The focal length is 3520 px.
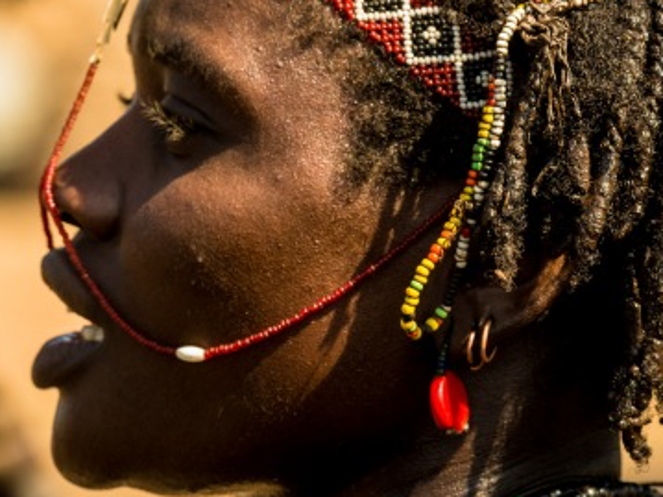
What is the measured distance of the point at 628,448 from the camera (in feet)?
12.3

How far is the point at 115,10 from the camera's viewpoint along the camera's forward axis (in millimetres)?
4326

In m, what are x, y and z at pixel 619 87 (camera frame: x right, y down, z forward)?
(0.29, -0.16, 3.60)

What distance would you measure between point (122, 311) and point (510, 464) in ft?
1.57

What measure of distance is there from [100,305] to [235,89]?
0.36 m

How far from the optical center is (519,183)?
3.58 meters

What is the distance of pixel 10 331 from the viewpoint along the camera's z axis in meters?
23.8

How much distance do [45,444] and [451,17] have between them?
14.1 metres

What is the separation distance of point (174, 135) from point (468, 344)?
1.44 ft

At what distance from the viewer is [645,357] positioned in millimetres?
3638

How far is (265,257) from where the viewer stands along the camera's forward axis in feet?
12.3

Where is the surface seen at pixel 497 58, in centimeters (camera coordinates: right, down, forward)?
(17, -19, 359)

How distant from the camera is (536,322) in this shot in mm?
3748

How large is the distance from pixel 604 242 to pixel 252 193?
386mm

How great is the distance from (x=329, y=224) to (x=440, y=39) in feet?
0.77

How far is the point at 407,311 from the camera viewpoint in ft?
12.0

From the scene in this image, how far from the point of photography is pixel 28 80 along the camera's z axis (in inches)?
1244

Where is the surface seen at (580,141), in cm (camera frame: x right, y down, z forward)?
(26, -11, 360)
